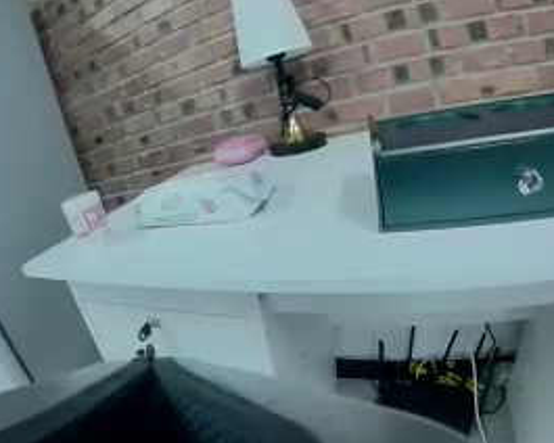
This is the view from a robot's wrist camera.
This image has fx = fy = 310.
<question>What's the length of the vector from the surface at 63,15 to the surface at 80,153? [millimeters]</question>
<answer>524</answer>
<question>Tell me how far into the scene the surface at 80,153 sits, measured from the camera. [millimeters]</question>
<answer>998</answer>
<question>Does the surface at 222,24 fall at a range of less than 1600 mm from the camera?</question>
<answer>yes</answer>
<question>What distance separates the surface at 78,101 from the surface at 339,308? [millimeters]</question>
<answer>1072</answer>
<question>How much distance lies between the surface at 222,24 and the surface at 34,90, point to point? [millimeters]</question>
<answer>641</answer>
<question>I'd like the distance from the camera to the surface at 34,90. [millimeters]</question>
<answer>749</answer>
